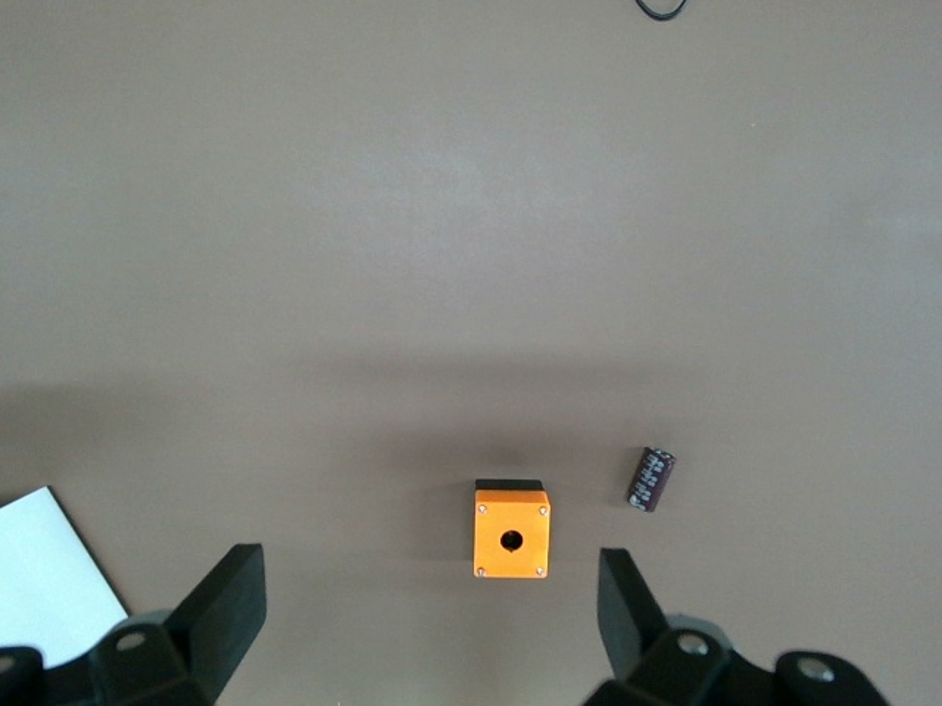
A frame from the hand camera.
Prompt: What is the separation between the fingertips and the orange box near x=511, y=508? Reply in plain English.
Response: Roughly 39.8 cm.

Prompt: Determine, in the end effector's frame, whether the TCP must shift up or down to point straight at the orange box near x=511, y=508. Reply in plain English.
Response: It's down in the gripper's frame.

